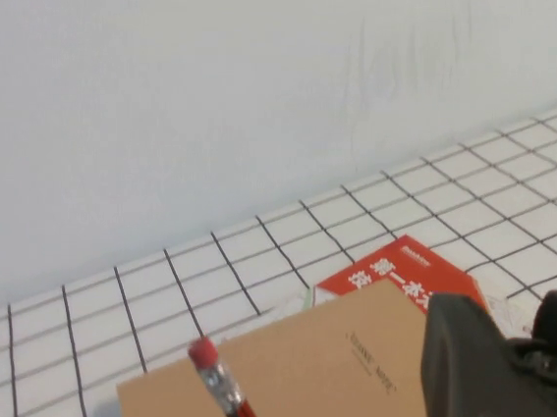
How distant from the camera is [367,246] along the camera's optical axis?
0.529 m

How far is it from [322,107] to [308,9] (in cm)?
9.3

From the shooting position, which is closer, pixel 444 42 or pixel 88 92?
pixel 88 92

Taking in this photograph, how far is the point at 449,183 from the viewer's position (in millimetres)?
591

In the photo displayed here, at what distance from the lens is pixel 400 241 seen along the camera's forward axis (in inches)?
19.60

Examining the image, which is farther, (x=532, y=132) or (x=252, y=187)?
(x=532, y=132)

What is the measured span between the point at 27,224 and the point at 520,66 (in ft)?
1.646

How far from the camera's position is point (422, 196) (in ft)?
1.906

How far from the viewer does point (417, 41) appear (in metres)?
0.562

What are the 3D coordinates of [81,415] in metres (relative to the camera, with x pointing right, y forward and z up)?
(-0.144, 0.439, -0.151)

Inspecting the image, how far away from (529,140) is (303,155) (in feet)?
0.812

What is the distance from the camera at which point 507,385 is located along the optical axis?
7.7cm

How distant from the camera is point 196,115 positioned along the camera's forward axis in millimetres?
522

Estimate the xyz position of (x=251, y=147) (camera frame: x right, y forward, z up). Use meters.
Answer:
(-0.025, 0.558, 0.057)

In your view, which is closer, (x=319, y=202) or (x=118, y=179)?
(x=118, y=179)

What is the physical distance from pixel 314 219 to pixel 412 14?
0.685 ft

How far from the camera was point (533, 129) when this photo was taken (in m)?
0.654
